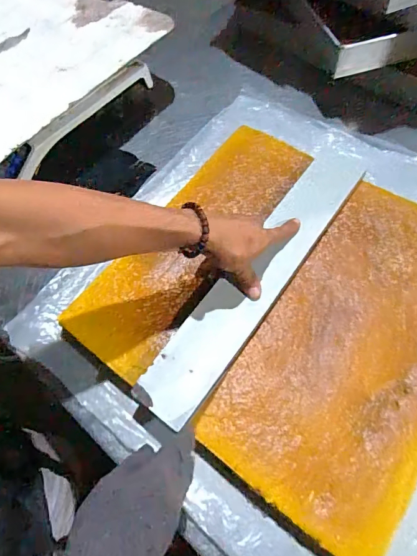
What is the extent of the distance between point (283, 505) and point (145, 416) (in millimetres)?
177

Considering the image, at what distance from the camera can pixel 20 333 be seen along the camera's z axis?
20.99 inches

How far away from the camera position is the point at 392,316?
50.9cm

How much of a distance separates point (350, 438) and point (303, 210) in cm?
28.2

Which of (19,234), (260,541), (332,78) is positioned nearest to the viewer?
(19,234)

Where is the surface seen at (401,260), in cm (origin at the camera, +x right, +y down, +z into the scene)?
(25.2, -2.5, 54.3)

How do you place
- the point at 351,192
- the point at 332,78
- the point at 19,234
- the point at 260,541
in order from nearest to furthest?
the point at 19,234, the point at 260,541, the point at 351,192, the point at 332,78

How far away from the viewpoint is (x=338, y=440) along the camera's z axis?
455mm

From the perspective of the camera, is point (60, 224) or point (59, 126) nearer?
point (60, 224)

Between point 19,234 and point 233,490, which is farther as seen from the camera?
point 233,490

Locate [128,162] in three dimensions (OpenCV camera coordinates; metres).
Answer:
(-0.133, -0.192, 0.654)

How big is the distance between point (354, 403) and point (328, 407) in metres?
0.029

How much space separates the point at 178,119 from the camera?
0.694 meters

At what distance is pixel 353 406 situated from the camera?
1.534 feet

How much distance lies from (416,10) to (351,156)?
0.205 metres

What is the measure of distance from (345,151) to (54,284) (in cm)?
48.7

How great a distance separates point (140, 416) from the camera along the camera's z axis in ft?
1.648

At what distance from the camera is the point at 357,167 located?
60.5cm

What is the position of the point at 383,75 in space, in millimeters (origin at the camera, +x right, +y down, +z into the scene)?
(279, -325, 634)

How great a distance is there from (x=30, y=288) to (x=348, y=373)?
437 millimetres

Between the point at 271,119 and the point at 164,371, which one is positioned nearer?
the point at 164,371

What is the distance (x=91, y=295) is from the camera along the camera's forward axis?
1.748 feet

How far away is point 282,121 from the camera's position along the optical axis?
0.676 m
